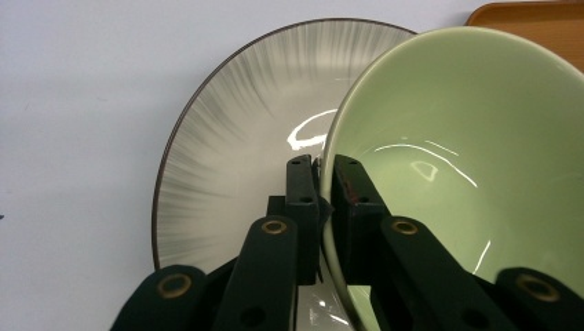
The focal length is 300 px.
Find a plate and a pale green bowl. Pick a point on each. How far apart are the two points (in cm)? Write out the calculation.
Plate: at (256, 119), depth ≈ 14.4 cm
Pale green bowl: at (459, 122), depth ≈ 12.3 cm
Difference across the image ≈ 8.6 cm
Depth difference = 14.4 - 12.3 = 2.1 cm
Distance = √(difference across the image² + depth difference²) = √(8.6² + 2.1²) = 8.9 cm
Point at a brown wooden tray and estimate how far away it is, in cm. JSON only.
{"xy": [546, 22], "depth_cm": 21.1}
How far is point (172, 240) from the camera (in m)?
0.11
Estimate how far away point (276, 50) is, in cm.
13.7
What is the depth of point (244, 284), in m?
0.05
